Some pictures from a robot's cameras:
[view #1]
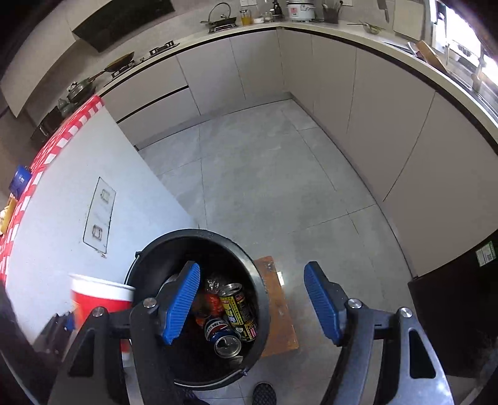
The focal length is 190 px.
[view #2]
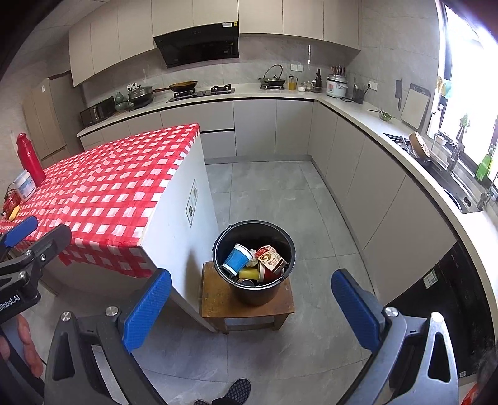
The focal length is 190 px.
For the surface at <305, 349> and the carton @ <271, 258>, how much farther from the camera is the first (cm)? 24.4
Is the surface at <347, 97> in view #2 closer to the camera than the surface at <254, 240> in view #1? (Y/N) N
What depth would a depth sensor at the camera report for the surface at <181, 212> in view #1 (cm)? 89.2
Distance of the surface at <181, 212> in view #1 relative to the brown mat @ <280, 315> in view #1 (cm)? 68.0
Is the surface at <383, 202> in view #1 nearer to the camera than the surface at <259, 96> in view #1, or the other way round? surface at <383, 202> in view #1
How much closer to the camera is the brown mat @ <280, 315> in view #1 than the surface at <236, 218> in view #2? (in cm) 113.0
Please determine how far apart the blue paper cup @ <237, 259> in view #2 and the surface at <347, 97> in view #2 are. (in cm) 214.8
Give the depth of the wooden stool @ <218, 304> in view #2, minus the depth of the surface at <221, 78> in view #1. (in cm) -61.9
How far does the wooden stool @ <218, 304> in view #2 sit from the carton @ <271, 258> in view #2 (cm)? 28.1
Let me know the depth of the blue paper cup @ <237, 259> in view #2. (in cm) 56.9
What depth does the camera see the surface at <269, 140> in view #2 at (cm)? 194.1
